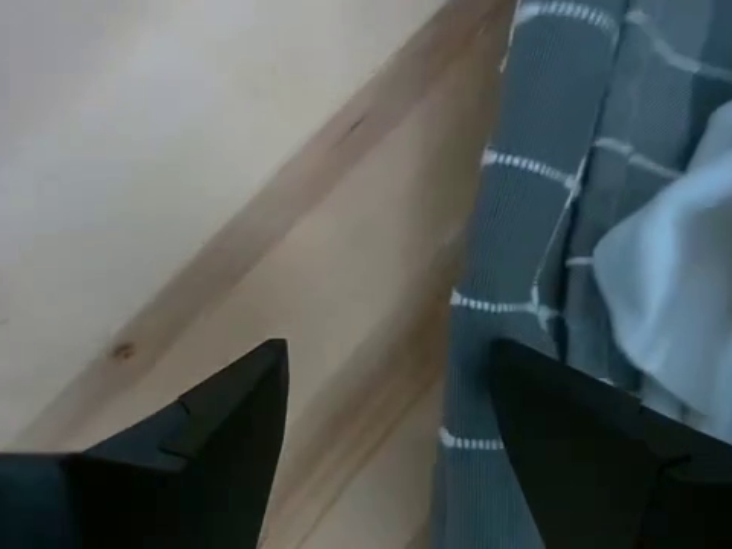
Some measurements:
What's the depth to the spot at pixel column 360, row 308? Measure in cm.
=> Looking through the camera, the spot at pixel column 360, row 308 is about 12.6 centimetres away.
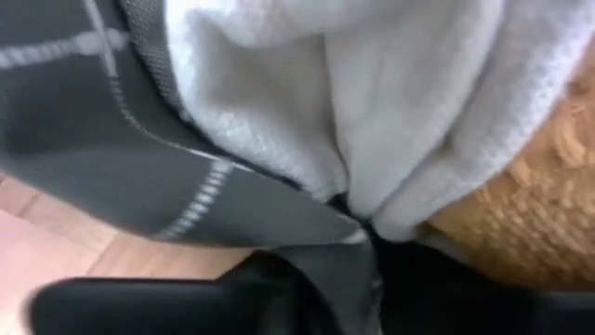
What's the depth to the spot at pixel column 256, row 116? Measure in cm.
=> Looking through the camera, the spot at pixel column 256, row 116 is about 7.3 centimetres away.
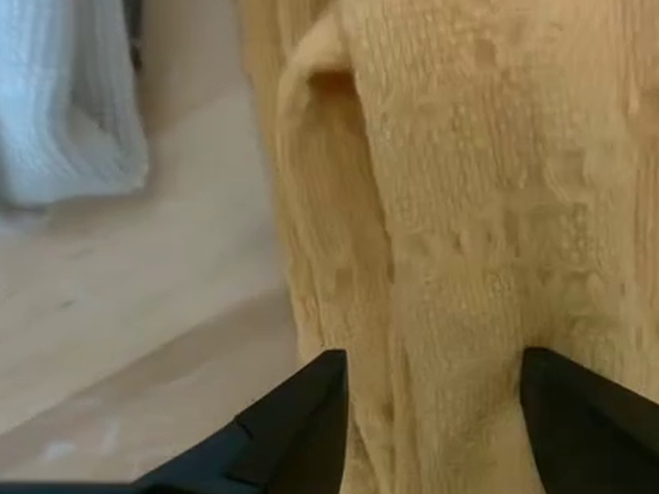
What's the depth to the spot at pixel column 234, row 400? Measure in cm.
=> Looking through the camera, the spot at pixel column 234, row 400 is about 13.1 centimetres away.
